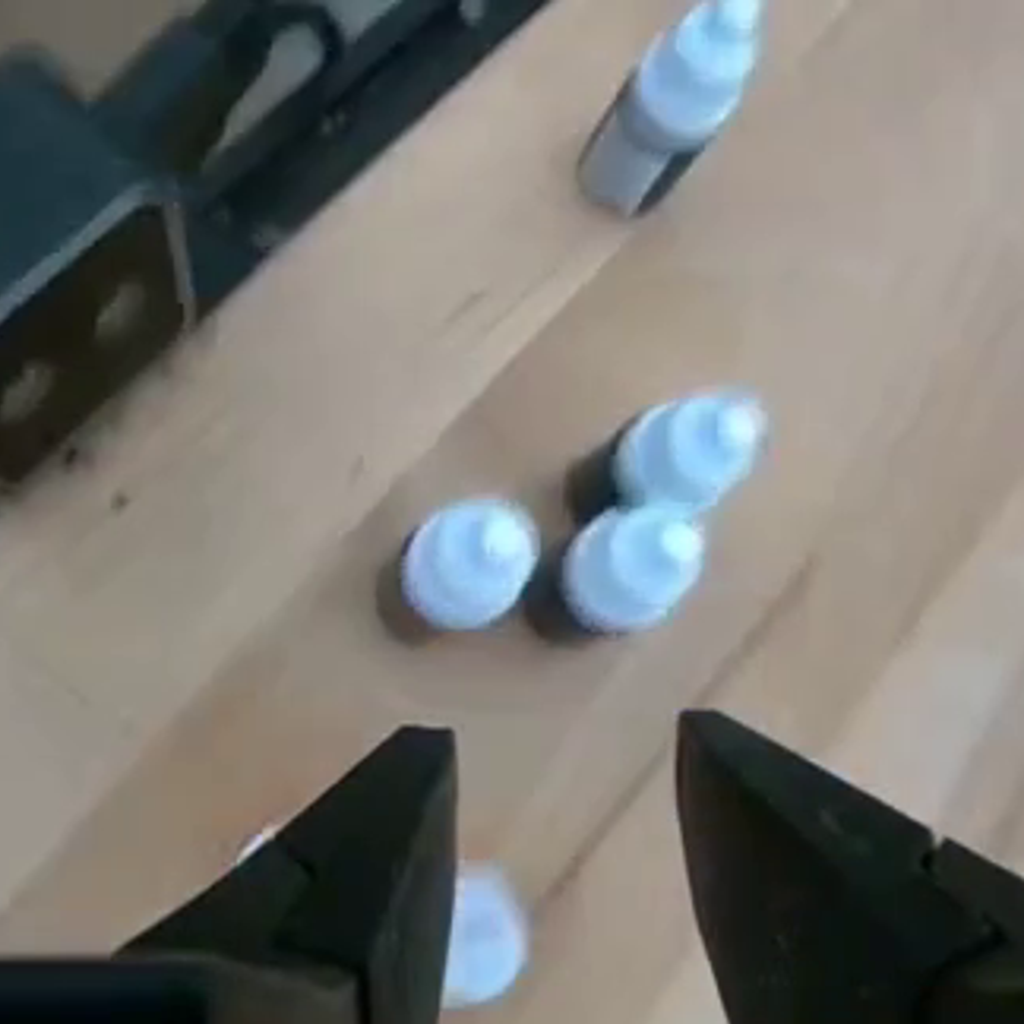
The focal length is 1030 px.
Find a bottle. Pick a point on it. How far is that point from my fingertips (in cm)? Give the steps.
Where the fingertips would meet: at (569, 751), depth ≈ 10.9 cm
Bottle: at (687, 83), depth ≈ 17.0 cm
Ahead = object depth - fingertip depth = 17.0 - 10.9 = 6.1 cm
Right of the fingertips ≈ 2.5 cm
Down from the fingertips ≈ -10.0 cm
Total distance = sqrt(ahead^2 + right^2 + down^2) = sqrt(6.1^2 + 2.5^2 + (-10.0)^2) = 12.0 cm
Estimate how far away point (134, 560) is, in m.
0.17
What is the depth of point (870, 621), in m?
0.20
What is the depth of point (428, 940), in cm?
8.3
